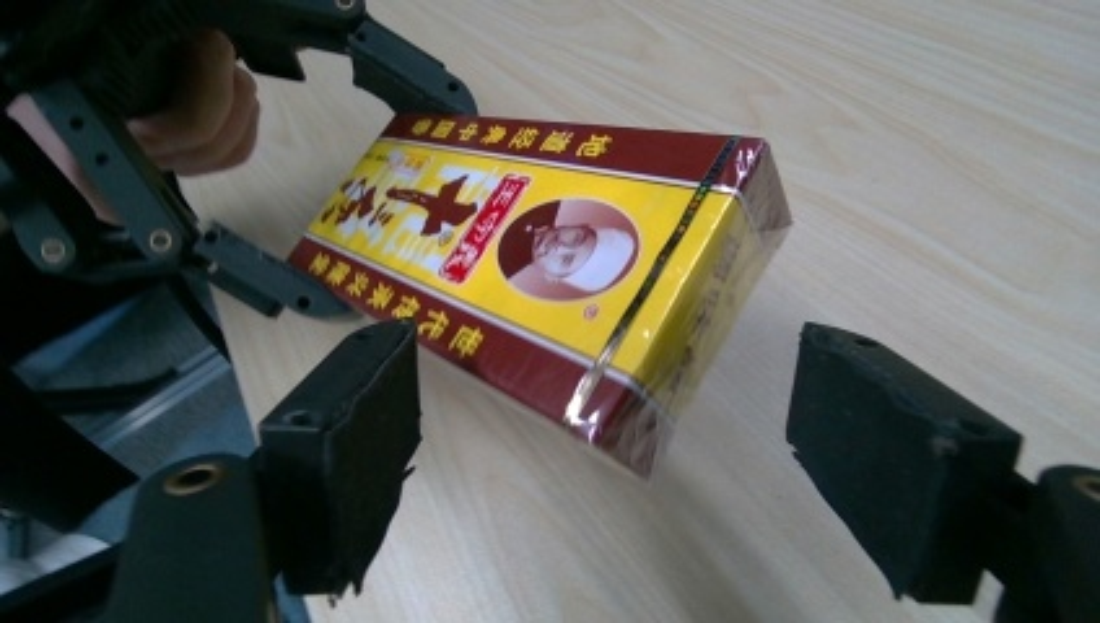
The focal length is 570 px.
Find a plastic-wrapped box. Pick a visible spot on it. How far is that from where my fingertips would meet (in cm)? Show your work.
Where the fingertips would meet: at (593, 344), depth ≈ 11.2 cm
Plastic-wrapped box: at (566, 242), depth ≈ 10.4 cm
Forward = object depth − fingertip depth = 10.4 − 11.2 = -0.8 cm
Right of the fingertips ≈ -0.6 cm
Down from the fingertips ≈ -1.9 cm
Straight-line distance = √(forward² + right² + down²) = √((-0.8)² + (-0.6)² + (-1.9)²) = 2.1 cm
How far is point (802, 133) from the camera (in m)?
0.23
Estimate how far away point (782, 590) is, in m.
0.14
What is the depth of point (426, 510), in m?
0.18
